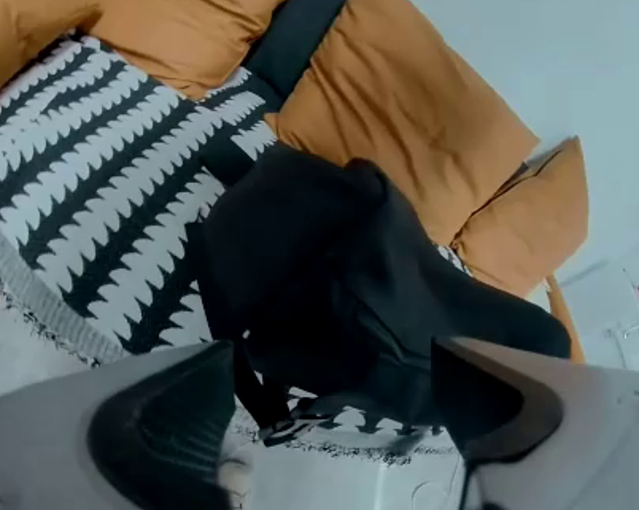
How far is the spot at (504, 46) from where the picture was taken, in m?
0.342 meters
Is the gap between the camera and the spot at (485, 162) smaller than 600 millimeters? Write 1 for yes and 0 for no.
1
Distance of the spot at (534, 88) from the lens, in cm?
38.5 centimeters
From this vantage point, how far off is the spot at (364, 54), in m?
0.307 meters
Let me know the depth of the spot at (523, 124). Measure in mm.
384 millimeters
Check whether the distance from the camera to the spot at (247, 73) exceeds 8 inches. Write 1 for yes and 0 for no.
1
